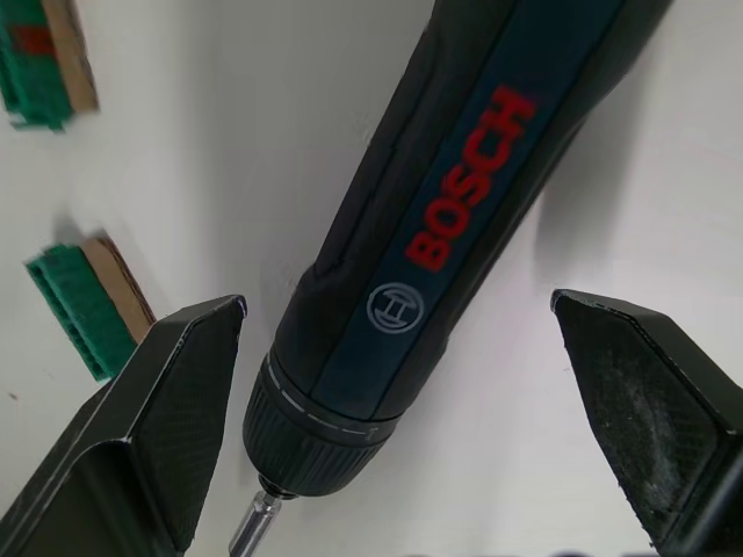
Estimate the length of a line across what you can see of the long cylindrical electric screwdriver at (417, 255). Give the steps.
Physical size ≈ 3.1 cm
Edges: (341, 206), (474, 293)
Apparent size = √((474 − 341)² + (293 − 206)²) = 159 px
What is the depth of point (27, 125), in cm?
12.6
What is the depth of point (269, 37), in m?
0.113
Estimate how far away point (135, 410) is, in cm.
6.1
